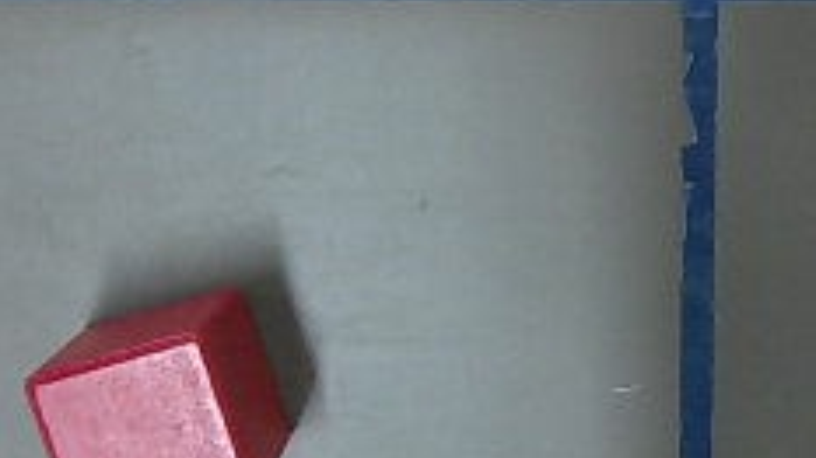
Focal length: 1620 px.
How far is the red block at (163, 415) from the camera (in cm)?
44.1
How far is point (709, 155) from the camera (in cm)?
46.4
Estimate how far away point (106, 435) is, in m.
0.416
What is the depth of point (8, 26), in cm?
45.4
